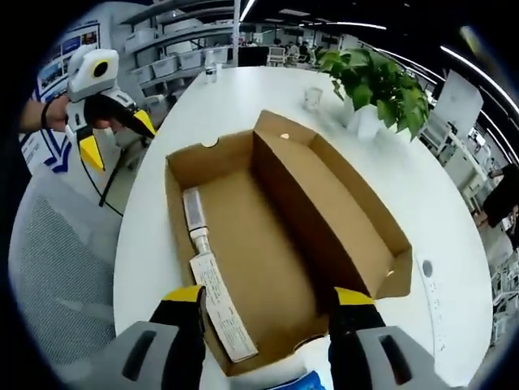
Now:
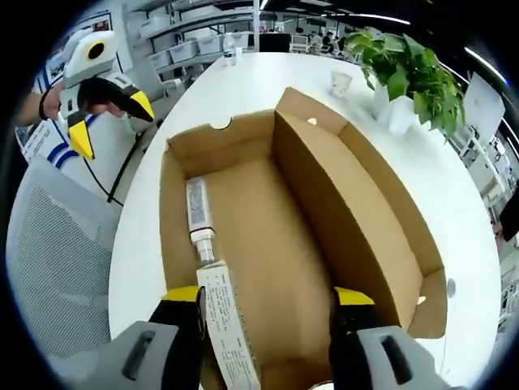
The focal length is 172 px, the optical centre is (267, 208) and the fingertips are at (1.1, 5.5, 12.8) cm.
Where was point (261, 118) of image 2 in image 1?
[242, 137]
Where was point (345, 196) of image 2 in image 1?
[315, 202]
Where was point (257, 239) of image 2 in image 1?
[244, 235]
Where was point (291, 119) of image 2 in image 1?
[267, 137]
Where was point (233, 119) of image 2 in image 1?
[220, 138]
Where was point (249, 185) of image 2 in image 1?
[235, 193]
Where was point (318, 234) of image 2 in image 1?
[295, 231]
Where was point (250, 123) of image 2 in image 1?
[233, 142]
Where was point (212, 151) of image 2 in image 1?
[203, 166]
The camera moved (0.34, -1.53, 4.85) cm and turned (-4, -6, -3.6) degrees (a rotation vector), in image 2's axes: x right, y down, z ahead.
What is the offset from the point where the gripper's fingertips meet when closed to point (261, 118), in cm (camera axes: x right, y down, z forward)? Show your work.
In image 1: (242, 137)
Lens distortion: small
Without the rotation = (242, 137) rotated by (4, 6, 3.6) degrees = (265, 122)
Shift in x = 265 − 261 = 4 px, too small to triangulate
Estimated depth ≈ 20.7 cm
Right of the camera ≈ -0.8 cm
Down from the camera ≈ -12.1 cm
From the fingertips = (right, down, depth) − fingertips = (-0.8, -12.1, 20.7) − (1.1, 5.5, 12.8) = (-1.9, -17.6, 7.9) cm
Would closing now pinch that exact spot? no
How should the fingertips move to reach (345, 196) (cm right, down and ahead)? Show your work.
In image 1: (315, 202)
Lens distortion: too large to triangulate
Estimated depth ≈ 14.0 cm
Right of the camera ≈ 6.9 cm
Down from the camera ≈ -1.1 cm
From the fingertips = (right, down, depth) − fingertips = (6.9, -1.1, 14.0) − (1.1, 5.5, 12.8) = (5.8, -6.6, 1.2) cm
Would closing now pinch that exact spot? no
